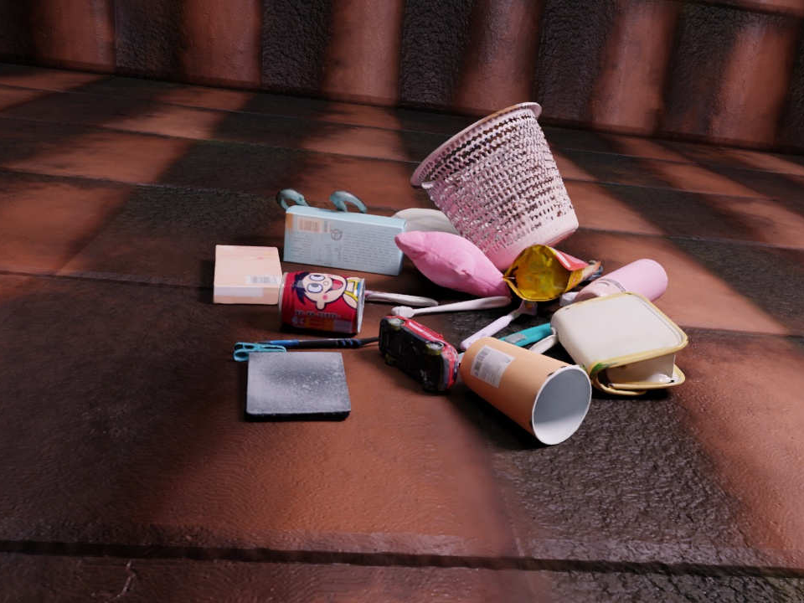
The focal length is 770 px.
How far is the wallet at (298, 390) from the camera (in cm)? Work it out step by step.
Edge pixels: (246, 387), (348, 387)
Real size across the view ~ 10.0 cm
Size in pixels = 348 - 246 = 102 px
Depth = focal length * real size / size in pixels = 770 * 10.0 / 102 = 75.5 cm
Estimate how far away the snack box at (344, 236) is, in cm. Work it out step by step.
Edge pixels: (284, 236), (402, 253)
Real size across the view ~ 17.4 cm
Size in pixels = sqrt((402 - 284)**2 + (253 - 236)**2) = 119 px
Depth = focal length * real size / size in pixels = 770 * 17.4 / 119 = 112.6 cm
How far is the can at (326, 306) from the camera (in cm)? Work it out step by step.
Edge pixels: (278, 303), (364, 303)
Real size across the view ~ 10.0 cm
Size in pixels = 364 - 278 = 86 px
Depth = focal length * real size / size in pixels = 770 * 10.0 / 86 = 89.5 cm
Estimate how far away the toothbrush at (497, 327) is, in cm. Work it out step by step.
Edge pixels: (460, 344), (537, 304)
Real size across the view ~ 10.9 cm
Size in pixels = sqrt((537 - 460)**2 + (344 - 304)**2) = 87 px
Depth = focal length * real size / size in pixels = 770 * 10.9 / 87 = 96.5 cm
